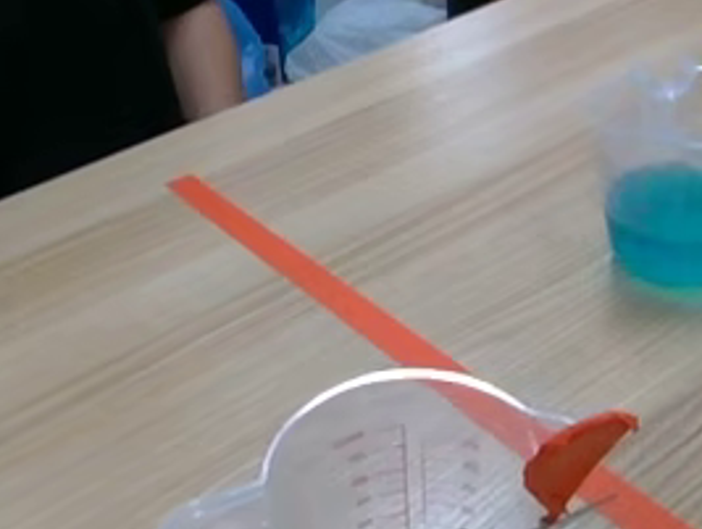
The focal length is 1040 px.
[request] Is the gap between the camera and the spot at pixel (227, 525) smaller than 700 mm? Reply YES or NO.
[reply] YES.
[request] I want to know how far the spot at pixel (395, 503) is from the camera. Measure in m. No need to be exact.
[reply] About 0.37 m.
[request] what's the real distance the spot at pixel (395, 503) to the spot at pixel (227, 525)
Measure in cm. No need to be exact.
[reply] About 8 cm.
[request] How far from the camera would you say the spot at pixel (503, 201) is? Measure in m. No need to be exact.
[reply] About 0.60 m.
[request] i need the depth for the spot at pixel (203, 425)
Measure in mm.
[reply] About 471 mm.
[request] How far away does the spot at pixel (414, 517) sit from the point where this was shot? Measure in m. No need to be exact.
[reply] About 0.37 m.
